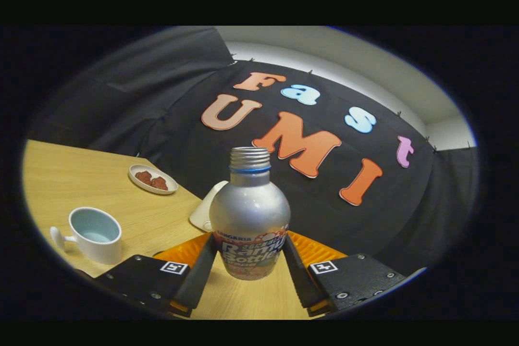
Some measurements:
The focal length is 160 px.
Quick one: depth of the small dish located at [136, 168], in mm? 468
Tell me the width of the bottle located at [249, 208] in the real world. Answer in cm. 6.1
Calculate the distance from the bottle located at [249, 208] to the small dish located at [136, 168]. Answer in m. 0.548
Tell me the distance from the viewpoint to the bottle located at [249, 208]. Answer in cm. 10.2
